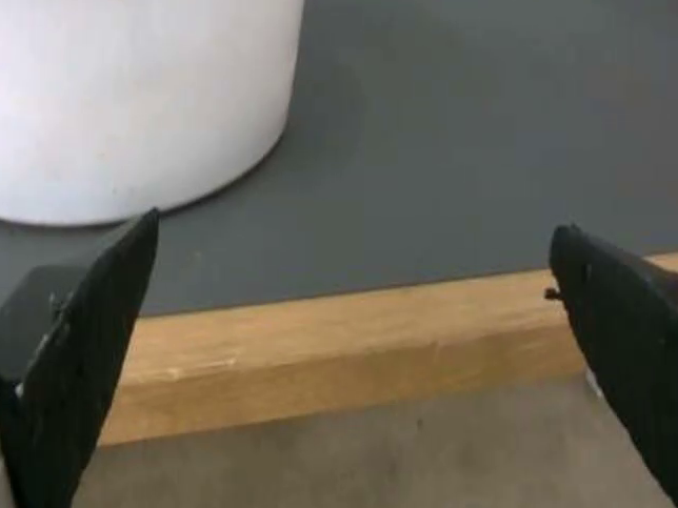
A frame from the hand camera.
A string stretched from the dark grey mat at (x=493, y=103) to the surface at (x=171, y=105) would measure twenty-one centimetres.
Looking at the white bowl at (x=73, y=39) and the dark grey mat at (x=493, y=103), the camera sits closer to the white bowl.
The range from the camera to the surface at (x=176, y=240) is twenty-one centimetres.
Between the surface at (x=634, y=200) and the surface at (x=332, y=345), the one more in the foreground is the surface at (x=332, y=345).
Seen from the camera, the surface at (x=587, y=82) lies at a depth of thirty-five centimetres.
Along the camera's viewing axis, the surface at (x=171, y=105) is nineteen centimetres out.
For the surface at (x=213, y=137) versus the surface at (x=6, y=446), the deeper object is the surface at (x=213, y=137).
